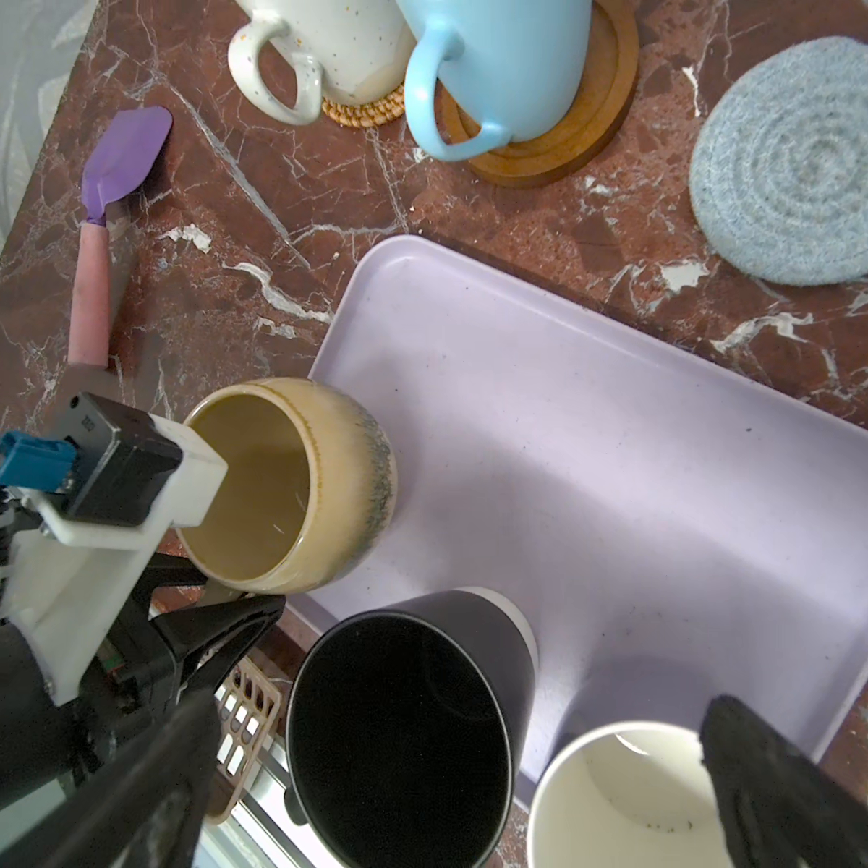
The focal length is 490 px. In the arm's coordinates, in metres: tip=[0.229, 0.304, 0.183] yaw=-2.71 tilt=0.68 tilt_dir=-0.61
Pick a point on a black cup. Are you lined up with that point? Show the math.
Black cup: at (411, 697)
Where the gripper would land if lowered vertically: (572, 575)
Offset right in the image ≈ -0.080 m
Offset up in the image ≈ -0.058 m
Image right, in the arm's axes = (cos(yaw), sin(yaw)) = (cos(-2.71), sin(-2.71)) = (-0.908, -0.418)
Image up, in the arm's axes = (-sin(yaw), cos(yaw)) = (0.418, -0.908)
Move = offset right × image right + offset up × image up = -0.080 × (-0.908, -0.418) + (-0.058) × (0.418, -0.908) = (0.048, 0.086) m
Target = tip + move = (0.229, 0.304) + (0.048, 0.086) = (0.277, 0.390) m
Distance to move = √(0.048² + 0.086²) = 0.098 m
Lined up (within 0.02 m)? 0.098 ≥ 0.02, so no
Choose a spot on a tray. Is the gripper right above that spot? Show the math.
Tray: at (700, 529)
Where the gripper would land if lowered vertically: (572, 575)
Offset right in the image ≈ 0.061 m
Offset up in the image ≈ 0.023 m
Image right, in the arm's axes = (cos(yaw), sin(yaw)) = (cos(-2.71), sin(-2.71)) = (-0.908, -0.418)
Image up, in the arm's axes = (-sin(yaw), cos(yaw)) = (0.418, -0.908)
Move = offset right × image right + offset up × image up = 0.061 × (-0.908, -0.418) + 0.023 × (0.418, -0.908) = (-0.046, -0.046) m
Target = tip + move = (0.229, 0.304) + (-0.046, -0.046) = (0.183, 0.258) m
Distance to move = √((-0.046)² + (-0.046)²) = 0.065 m
Lined up (within 0.02 m)? 0.065 ≥ 0.02, so no
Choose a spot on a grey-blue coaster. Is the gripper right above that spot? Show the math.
Grey-blue coaster: at (826, 170)
Where the gripper would land if lowered vertically: (572, 575)
Offset right in the image ≈ 0.121 m
Offset up in the image ≈ 0.177 m
Image right, in the arm's axes = (cos(yaw), sin(yaw)) = (cos(-2.71), sin(-2.71)) = (-0.908, -0.418)
Image up, in the arm's axes = (-sin(yaw), cos(yaw)) = (0.418, -0.908)
Move = offset right × image right + offset up × image up = 0.121 × (-0.908, -0.418) + 0.177 × (0.418, -0.908) = (-0.036, -0.211) m
Target = tip + move = (0.229, 0.304) + (-0.036, -0.211) = (0.193, 0.093) m
Distance to move = √((-0.036)² + (-0.211)²) = 0.214 m
Lined up (within 0.02 m)? 0.214 ≥ 0.02, so no
